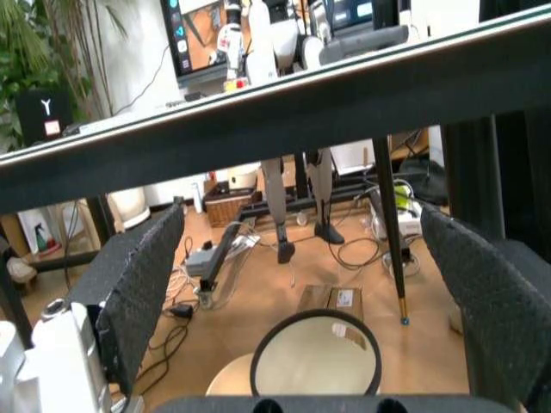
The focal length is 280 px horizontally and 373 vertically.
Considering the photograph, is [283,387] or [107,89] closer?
[283,387]

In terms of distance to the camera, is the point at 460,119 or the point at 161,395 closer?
the point at 460,119

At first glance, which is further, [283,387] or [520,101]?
[283,387]

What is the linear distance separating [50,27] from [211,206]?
1850 millimetres

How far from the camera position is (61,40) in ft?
7.903

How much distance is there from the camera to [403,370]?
36.66 inches

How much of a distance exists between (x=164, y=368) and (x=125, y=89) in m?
2.270

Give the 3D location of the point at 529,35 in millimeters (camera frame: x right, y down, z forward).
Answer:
(147, -75, 157)

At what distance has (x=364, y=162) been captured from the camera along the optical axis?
89.42 inches

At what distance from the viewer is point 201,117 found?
0.217 metres

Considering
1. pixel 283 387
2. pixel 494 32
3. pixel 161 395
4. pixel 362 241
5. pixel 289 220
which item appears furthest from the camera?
pixel 289 220

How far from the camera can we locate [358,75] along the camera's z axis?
0.600ft

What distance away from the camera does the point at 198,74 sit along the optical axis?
8.101ft

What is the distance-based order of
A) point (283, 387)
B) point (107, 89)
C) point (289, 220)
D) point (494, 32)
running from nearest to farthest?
point (494, 32), point (283, 387), point (289, 220), point (107, 89)

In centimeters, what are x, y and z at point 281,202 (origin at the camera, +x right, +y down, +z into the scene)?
(4.6, -2.4, 124.5)

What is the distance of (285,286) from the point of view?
1.459 metres

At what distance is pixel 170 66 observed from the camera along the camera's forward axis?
2.567 m

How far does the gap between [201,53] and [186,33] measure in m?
0.174

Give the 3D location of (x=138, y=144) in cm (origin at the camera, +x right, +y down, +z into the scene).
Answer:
(-11.4, -4.2, 23.8)

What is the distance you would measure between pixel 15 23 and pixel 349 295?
2801mm

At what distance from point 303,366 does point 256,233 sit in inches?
56.64

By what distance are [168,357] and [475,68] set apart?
1332mm

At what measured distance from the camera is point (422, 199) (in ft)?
5.734
